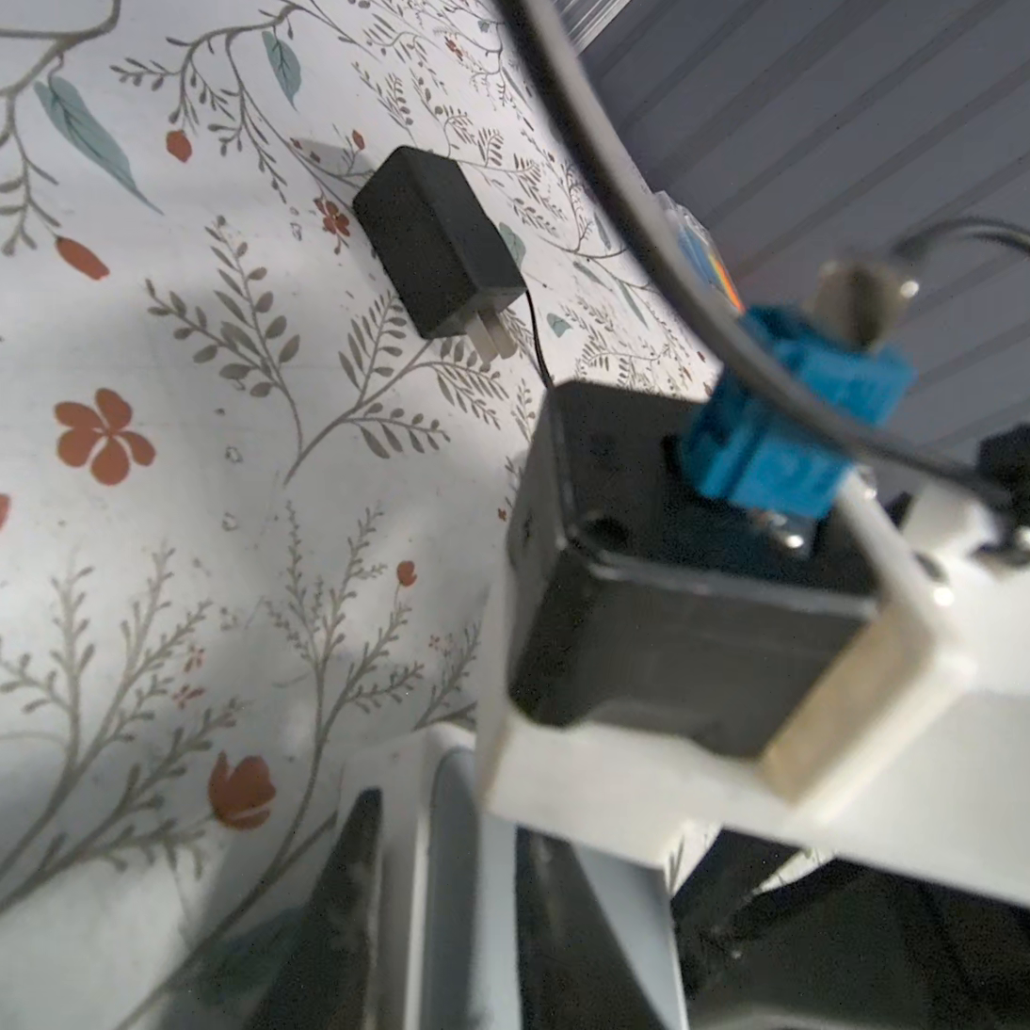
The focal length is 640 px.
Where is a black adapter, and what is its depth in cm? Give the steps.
Pixel: (417, 208)
Edge pixels: (393, 284), (496, 229)
Span in the image = sqrt((496 - 393)^2 + (284 - 229)^2) = 117 px
Actual span: about 3.8 cm
Depth = focal length * actual span / span in the image = 640 * 3.8 / 117 = 20.8 cm
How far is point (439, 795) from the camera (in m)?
0.097
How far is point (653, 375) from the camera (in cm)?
35.8
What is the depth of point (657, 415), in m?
0.074
